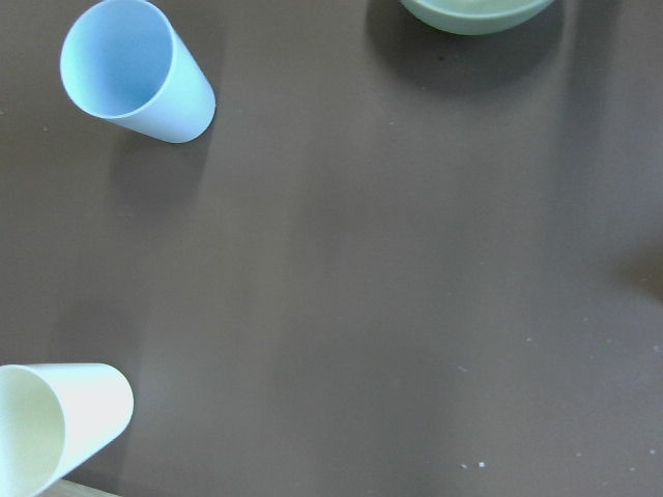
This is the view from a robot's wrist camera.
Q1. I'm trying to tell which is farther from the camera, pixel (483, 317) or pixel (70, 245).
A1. pixel (70, 245)

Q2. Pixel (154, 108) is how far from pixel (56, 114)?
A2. around 0.143 metres

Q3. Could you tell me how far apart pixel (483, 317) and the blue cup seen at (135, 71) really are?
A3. around 0.295 metres

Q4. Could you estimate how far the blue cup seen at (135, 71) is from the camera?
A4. around 0.341 metres

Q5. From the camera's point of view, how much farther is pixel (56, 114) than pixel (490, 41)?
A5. around 0.055 metres

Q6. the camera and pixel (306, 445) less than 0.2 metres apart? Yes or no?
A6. no

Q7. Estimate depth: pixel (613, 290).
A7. around 0.302 metres

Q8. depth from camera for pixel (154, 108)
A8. around 0.299 metres

